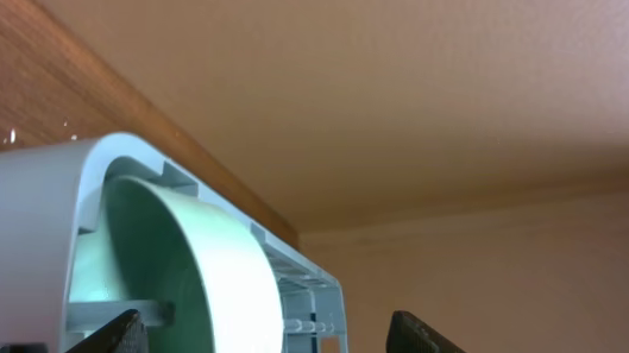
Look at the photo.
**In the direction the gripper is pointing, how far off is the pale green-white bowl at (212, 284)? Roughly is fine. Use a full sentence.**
The along-axis distance from the fingertips to the pale green-white bowl at (212, 284) works out to 2 cm.

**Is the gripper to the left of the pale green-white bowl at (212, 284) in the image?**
No

